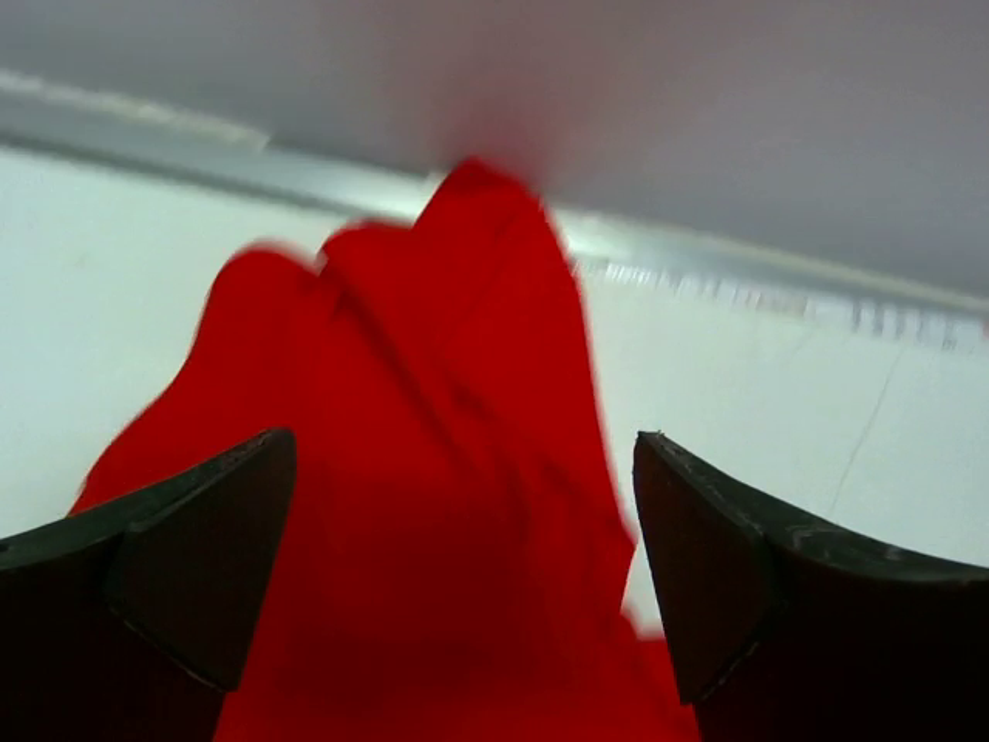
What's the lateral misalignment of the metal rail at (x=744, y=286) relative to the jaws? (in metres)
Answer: Relative to the jaws, the side-to-side position of the metal rail at (x=744, y=286) is 0.127m right.
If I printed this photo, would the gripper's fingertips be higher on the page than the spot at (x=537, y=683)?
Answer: Yes.
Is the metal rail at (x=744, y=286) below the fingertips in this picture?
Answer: No.
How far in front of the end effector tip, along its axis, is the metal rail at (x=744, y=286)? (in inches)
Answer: Only counting the approach direction, the metal rail at (x=744, y=286) is forward of the fingertip plane by 5.2in.
